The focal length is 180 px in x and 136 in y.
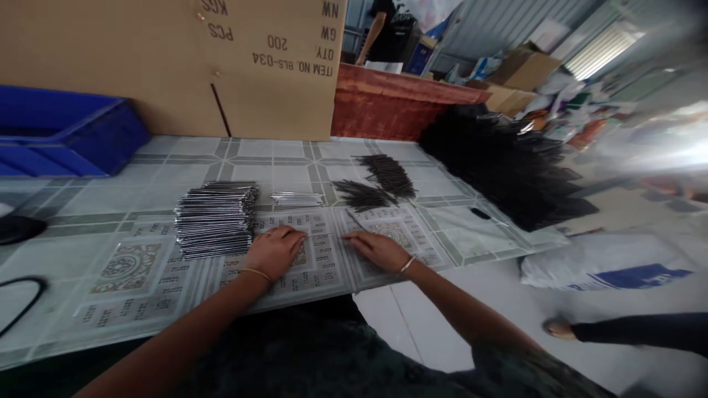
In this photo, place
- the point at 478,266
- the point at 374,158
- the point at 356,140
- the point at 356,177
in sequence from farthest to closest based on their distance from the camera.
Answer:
the point at 478,266, the point at 356,140, the point at 374,158, the point at 356,177

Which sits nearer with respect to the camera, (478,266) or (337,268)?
(337,268)

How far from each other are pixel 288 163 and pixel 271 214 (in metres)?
0.257

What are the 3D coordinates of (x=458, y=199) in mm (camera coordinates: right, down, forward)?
(394, -11, 615)

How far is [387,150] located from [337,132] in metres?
0.233

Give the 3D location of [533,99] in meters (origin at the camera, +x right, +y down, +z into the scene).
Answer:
(2.660, -1.932, 2.478)

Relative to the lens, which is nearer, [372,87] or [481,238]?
[481,238]

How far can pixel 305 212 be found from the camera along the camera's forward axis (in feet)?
1.436

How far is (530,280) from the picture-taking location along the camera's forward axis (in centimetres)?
132.3

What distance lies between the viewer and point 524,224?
1.880ft

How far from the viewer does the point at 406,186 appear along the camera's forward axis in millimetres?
580

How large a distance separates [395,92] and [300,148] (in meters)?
0.427

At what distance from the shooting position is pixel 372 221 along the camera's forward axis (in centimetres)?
45.5

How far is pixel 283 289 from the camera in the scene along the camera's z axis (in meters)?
0.308

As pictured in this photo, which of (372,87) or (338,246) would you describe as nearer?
(338,246)

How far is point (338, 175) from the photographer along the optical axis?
571 millimetres

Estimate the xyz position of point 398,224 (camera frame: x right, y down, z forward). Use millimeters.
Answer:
(140, 82, 470)

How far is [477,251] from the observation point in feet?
1.512

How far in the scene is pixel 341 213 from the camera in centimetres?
45.4

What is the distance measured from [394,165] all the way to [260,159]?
45.4 centimetres

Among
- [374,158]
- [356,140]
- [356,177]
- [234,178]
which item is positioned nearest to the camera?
[234,178]

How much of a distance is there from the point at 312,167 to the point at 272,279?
0.426 metres

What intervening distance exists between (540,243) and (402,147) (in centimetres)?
67.4
